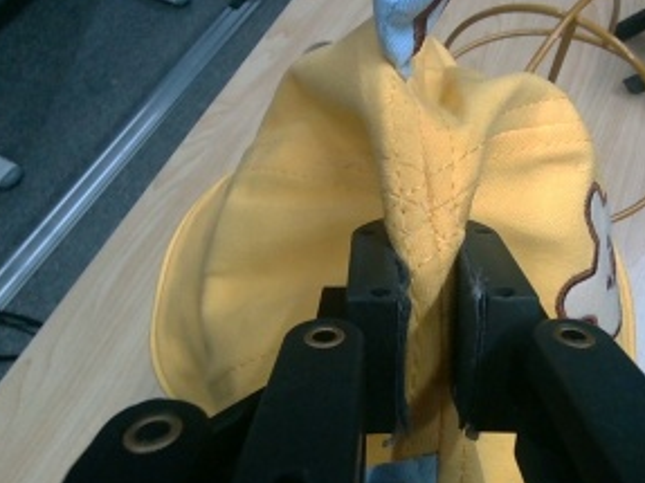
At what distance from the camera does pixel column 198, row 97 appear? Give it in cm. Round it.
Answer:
It's about 145 cm away.
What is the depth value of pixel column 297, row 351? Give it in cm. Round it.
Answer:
Depth: 7 cm.
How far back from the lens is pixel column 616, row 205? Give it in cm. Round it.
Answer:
Somewhere near 45 cm.
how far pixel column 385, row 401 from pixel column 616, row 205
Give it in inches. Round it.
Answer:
It comes to 18 in.
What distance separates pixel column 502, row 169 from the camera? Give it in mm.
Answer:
It's 125 mm away.
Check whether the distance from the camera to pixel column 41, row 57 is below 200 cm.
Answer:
Yes
